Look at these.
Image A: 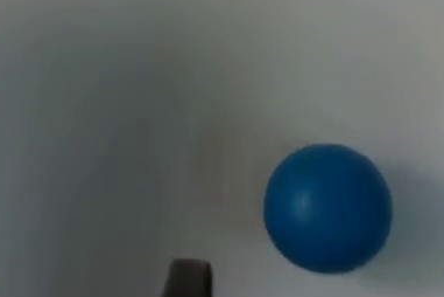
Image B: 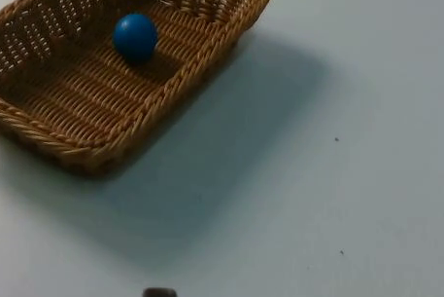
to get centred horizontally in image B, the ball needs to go right.
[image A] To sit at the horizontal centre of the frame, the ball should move left.
